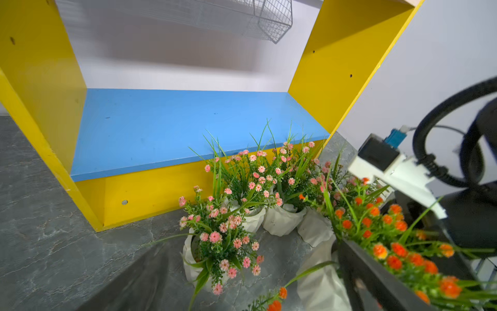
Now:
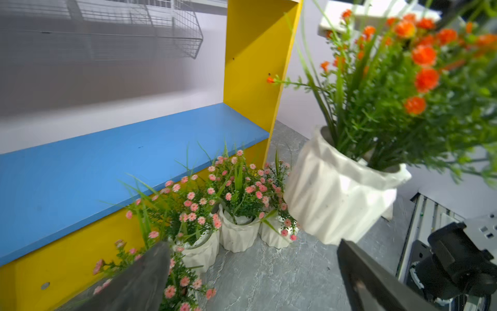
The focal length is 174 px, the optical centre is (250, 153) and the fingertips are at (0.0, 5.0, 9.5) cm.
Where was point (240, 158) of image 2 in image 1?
[310, 150]
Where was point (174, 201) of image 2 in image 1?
[242, 169]
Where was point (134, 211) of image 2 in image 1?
[212, 166]
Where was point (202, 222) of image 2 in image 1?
[266, 196]
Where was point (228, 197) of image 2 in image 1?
[291, 181]
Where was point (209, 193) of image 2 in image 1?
[276, 172]
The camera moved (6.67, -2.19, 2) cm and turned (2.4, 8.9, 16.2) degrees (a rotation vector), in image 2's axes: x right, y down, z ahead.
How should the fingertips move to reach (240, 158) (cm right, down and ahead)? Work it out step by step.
Same point in image 1: (310, 150)
Lens distortion: small
Corrected for the turn = (310, 150) rotated by (-2.4, -8.9, -16.2) degrees = (279, 145)
Disparity in x = 279 - 240 = 39 px
Pixels from centre = 279 - 250 = 29 px
Depth = (focal length × move right - pixels from centre × move ahead) / disparity = (174 × 6.67 - 29 × 2) / 39 = (1160.58 - 58) / 39 = 1102.58 / 39 = 28.3 cm
Right of the camera = (x - centre x) × depth / focal length = (240 - 250) × 28.3 / 174 = -1.6 cm
Down from the camera = (y - centre y) × depth / focal length = (158 - 153) × 28.3 / 174 = 0.8 cm
From the fingertips = (right, down, depth) - fingertips = (-1.6, 0.8, 28.3) - (0.0, 5.0, 9.5) = (-1.6, -4.2, 18.8) cm
Is that point where the fingertips would close? no
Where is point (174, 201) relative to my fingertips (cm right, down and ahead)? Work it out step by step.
Same point in image 1: (242, 169)
Lens distortion: small
Corrected for the turn = (242, 169) rotated by (-2.4, -8.9, -16.2) degrees = (221, 182)
Disparity in x = 221 - 174 = 47 px
Pixels from centre = 221 - 250 = -29 px
Depth = (focal length × move right - pixels from centre × move ahead) / disparity = (174 × 6.67 - (-29) × 2) / 47 = (1160.58 - (-58)) / 47 = 1218.58 / 47 = 25.9 cm
Right of the camera ≈ -11.4 cm
Down from the camera ≈ 6.7 cm
From the fingertips = (right, down, depth) - fingertips = (-11.4, 6.7, 25.9) - (0.0, 5.0, 9.5) = (-11.4, 1.7, 16.4) cm
Is that point where the fingertips would close? no
